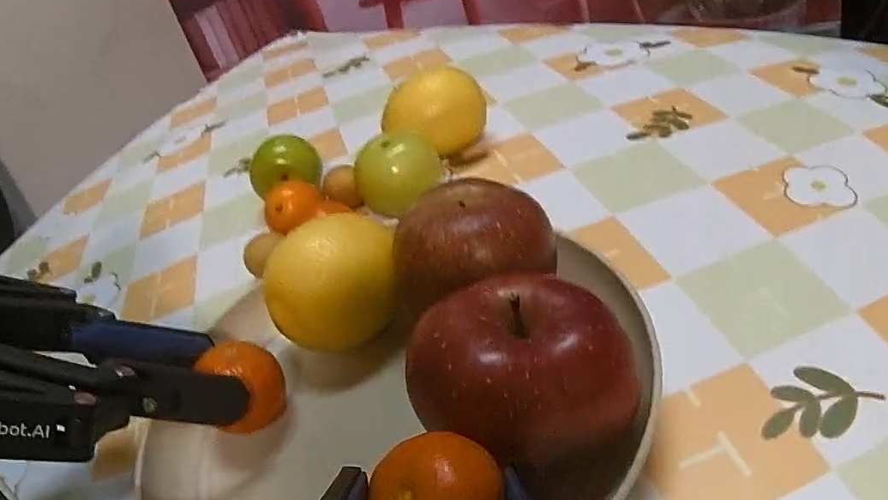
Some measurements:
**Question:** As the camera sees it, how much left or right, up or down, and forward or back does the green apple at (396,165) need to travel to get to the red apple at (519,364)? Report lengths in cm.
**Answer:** right 4.2 cm, down 9.3 cm, back 15.7 cm

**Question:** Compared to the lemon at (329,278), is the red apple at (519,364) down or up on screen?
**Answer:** down

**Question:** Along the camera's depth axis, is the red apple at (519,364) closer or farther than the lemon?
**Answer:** closer

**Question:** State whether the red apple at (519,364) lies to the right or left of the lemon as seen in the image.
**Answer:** right

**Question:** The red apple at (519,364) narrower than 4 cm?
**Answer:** nope

